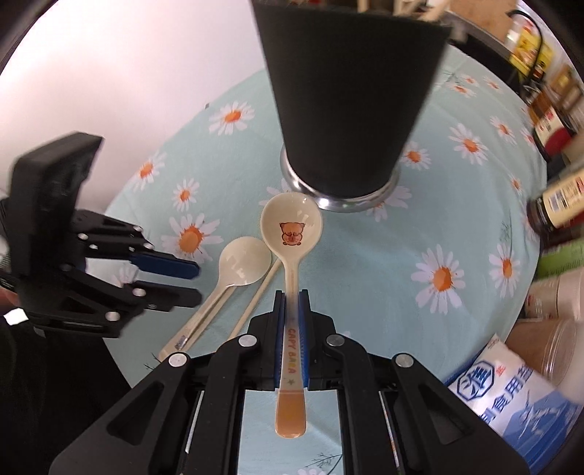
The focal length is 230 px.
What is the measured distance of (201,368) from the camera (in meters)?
0.068

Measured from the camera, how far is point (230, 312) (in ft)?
0.597

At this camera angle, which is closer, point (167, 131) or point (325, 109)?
point (325, 109)

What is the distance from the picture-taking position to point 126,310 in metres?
0.110

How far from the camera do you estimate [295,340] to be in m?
0.104

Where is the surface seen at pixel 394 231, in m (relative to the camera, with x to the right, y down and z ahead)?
(0.093, -0.010, 0.183)

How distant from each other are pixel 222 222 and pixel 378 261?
0.145 m

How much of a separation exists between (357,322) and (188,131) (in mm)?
292

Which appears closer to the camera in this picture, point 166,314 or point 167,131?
point 166,314

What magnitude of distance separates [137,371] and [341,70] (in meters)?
0.302

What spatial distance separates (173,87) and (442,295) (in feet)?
4.950

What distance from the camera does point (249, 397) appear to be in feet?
0.525

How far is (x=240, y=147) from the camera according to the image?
0.742ft

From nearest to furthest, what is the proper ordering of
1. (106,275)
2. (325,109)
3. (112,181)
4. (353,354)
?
(353,354) < (325,109) < (106,275) < (112,181)

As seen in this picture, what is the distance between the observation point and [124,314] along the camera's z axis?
4.21 inches

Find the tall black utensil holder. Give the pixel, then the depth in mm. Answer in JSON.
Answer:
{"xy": [347, 91], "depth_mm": 79}

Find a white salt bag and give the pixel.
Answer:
(511,387)

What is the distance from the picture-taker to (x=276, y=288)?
18.2 centimetres

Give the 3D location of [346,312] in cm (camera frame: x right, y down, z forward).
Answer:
(4.6, 5.6, 17.1)
